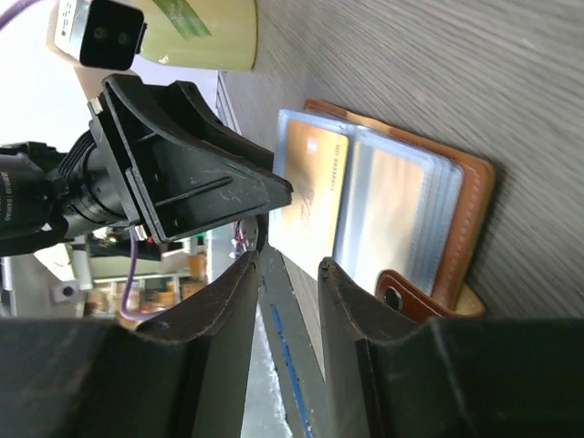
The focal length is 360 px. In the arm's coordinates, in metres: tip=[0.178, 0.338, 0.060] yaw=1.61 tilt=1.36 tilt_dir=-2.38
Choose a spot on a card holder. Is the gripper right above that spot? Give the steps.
Card holder: pixel (473, 198)
Spot straight below the gripper: (374, 257)
Error right in the image ~ 0.053 m
Error up in the image ~ 0.027 m
Image right, in the arm's axes = (cos(yaw), sin(yaw)) = (cos(1.61), sin(1.61)) = (-0.039, 0.999)
Image up, in the arm's axes = (-sin(yaw), cos(yaw)) = (-0.999, -0.039)
Move = error right * image right + error up * image up = 0.053 * (-0.039, 0.999) + 0.027 * (-0.999, -0.039) = (-0.029, 0.052) m
Target = tip + move = (0.178, 0.338) + (-0.029, 0.052) = (0.149, 0.390) m
Distance to move = sqrt((-0.029)**2 + 0.052**2) = 0.060 m
Lined up (within 0.02 m)? 0.060 >= 0.02, so no
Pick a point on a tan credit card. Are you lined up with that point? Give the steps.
Tan credit card: pixel (305, 225)
Spot straight below the gripper: (374, 257)
Error right in the image ~ -0.060 m
Error up in the image ~ 0.010 m
Image right, in the arm's axes = (cos(yaw), sin(yaw)) = (cos(1.61), sin(1.61)) = (-0.039, 0.999)
Image up, in the arm's axes = (-sin(yaw), cos(yaw)) = (-0.999, -0.039)
Move = error right * image right + error up * image up = -0.060 * (-0.039, 0.999) + 0.010 * (-0.999, -0.039) = (-0.008, -0.060) m
Target = tip + move = (0.178, 0.338) + (-0.008, -0.060) = (0.170, 0.278) m
Distance to move = sqrt((-0.008)**2 + (-0.060)**2) = 0.061 m
Lined up (within 0.02 m)? 0.061 >= 0.02, so no
